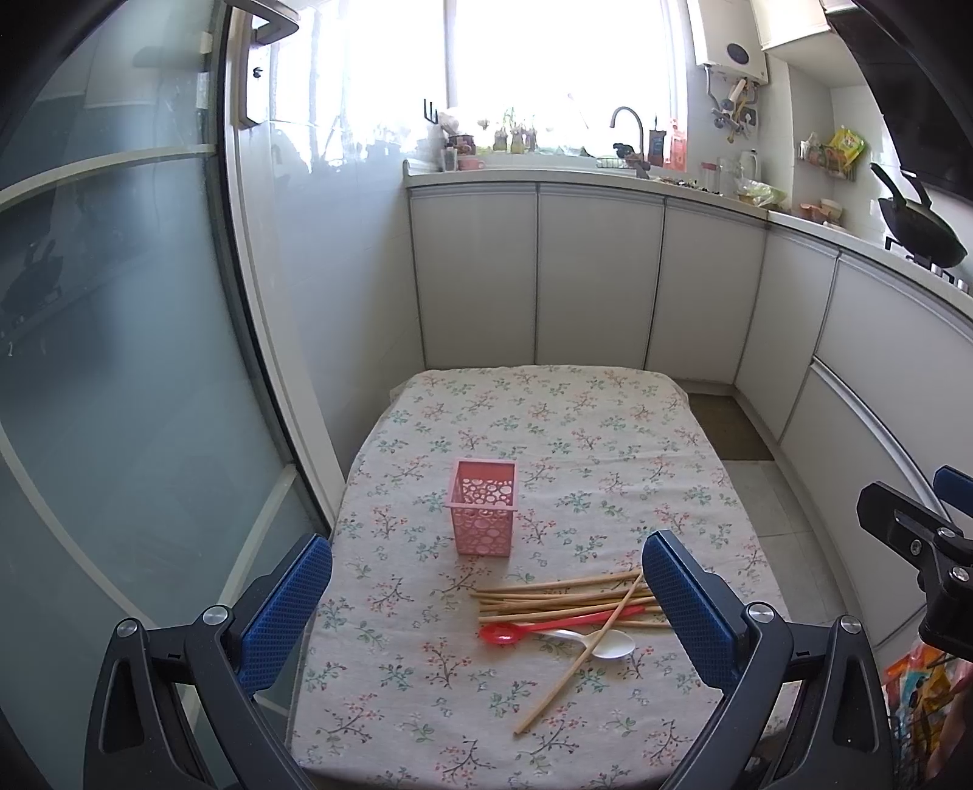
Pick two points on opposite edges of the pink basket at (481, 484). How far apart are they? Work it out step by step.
True size ≈ 12.1 cm
Edge pixels: (478, 555), (483, 459)
Apparent size = √((483 - 478)² + (555 - 459)²) = 96 px
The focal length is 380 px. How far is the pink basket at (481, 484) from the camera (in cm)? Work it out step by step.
Depth = focal length · true size / apparent size = 380 · 12.1 / 96 = 47.9 cm
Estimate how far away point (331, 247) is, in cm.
64.4
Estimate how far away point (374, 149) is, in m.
0.730
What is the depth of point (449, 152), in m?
1.189
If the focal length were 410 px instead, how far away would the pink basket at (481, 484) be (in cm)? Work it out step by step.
Depth = focal length · true size / apparent size = 410 · 12.1 / 96 = 51.7 cm
